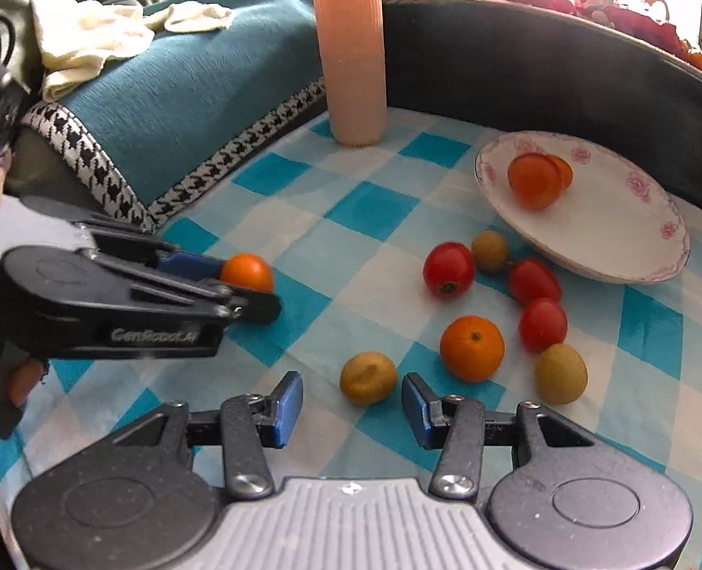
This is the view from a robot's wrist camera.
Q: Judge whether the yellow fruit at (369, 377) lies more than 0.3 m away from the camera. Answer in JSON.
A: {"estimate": false}
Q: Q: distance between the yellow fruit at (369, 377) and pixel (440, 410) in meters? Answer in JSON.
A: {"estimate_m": 0.058}
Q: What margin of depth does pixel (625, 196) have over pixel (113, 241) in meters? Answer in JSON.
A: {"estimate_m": 0.078}
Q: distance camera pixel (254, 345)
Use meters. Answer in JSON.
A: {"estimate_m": 0.196}
